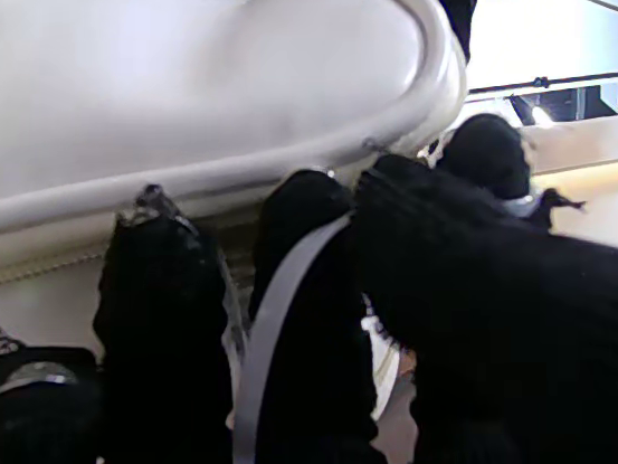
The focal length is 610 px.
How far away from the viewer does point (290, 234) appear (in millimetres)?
103

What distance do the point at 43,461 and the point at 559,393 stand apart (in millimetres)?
70

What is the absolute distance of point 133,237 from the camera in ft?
0.32

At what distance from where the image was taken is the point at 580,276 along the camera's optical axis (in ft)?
0.20

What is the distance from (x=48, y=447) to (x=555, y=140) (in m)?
0.97

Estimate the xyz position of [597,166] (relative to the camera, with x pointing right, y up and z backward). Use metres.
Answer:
(0.405, 0.092, -0.877)

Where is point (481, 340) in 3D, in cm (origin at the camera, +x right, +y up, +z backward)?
(1.8, -1.2, -6.5)

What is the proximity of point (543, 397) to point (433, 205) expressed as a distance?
27 mm

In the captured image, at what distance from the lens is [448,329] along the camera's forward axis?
0.225 ft

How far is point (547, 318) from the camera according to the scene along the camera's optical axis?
0.197ft

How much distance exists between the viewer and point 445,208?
75 millimetres

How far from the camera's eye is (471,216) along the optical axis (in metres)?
0.07

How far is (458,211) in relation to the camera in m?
0.07

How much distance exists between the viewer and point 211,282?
0.330 feet

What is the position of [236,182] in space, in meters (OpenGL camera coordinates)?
(-0.014, 0.009, -0.117)

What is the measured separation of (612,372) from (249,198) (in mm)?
77
